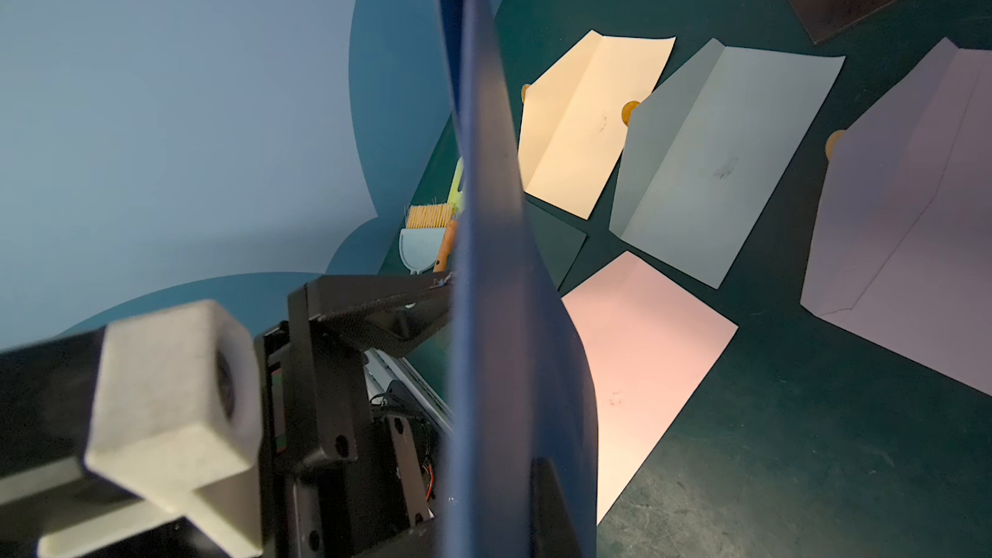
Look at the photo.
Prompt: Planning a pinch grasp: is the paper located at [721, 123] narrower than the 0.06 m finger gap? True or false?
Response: False

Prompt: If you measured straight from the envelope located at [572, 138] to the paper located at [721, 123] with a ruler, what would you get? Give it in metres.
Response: The vector from the envelope located at [572, 138] to the paper located at [721, 123] has a length of 0.177 m.

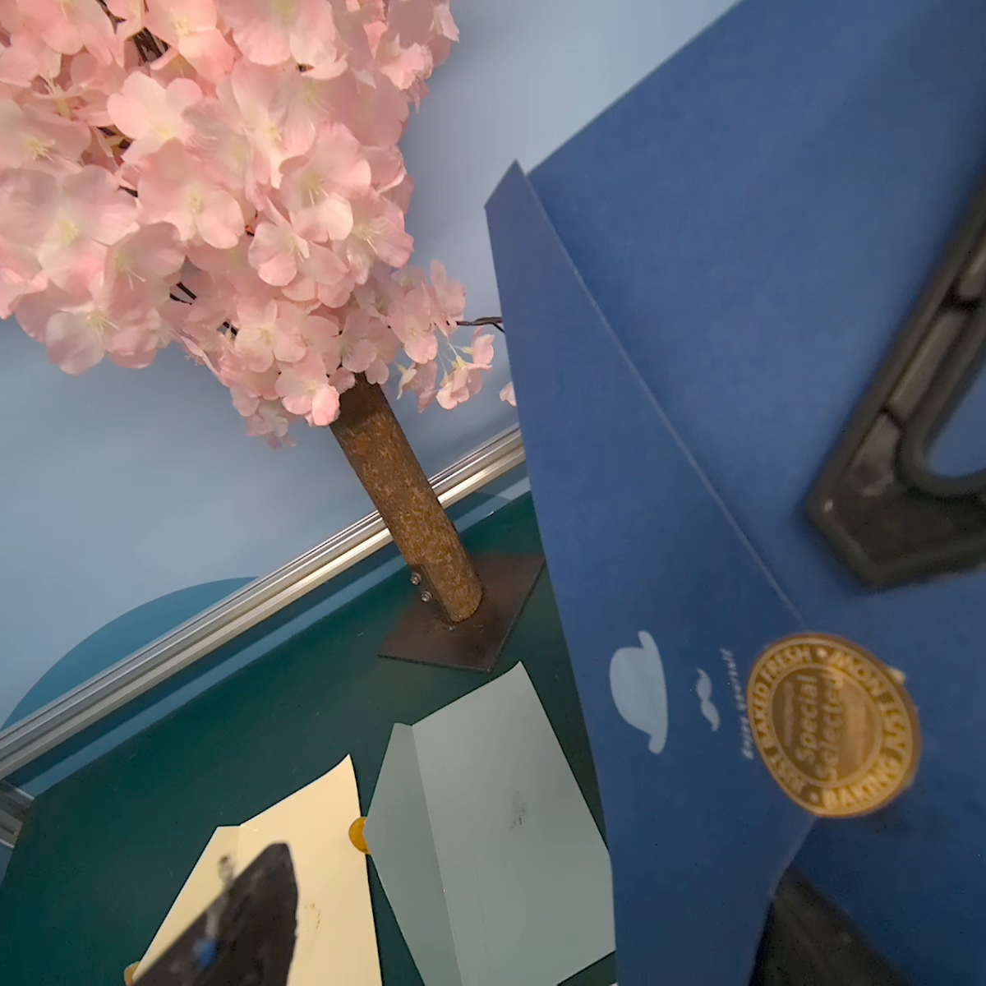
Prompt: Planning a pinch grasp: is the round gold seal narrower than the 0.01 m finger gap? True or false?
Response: False

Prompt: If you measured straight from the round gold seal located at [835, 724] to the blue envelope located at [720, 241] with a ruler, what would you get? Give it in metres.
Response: The vector from the round gold seal located at [835, 724] to the blue envelope located at [720, 241] has a length of 0.071 m.

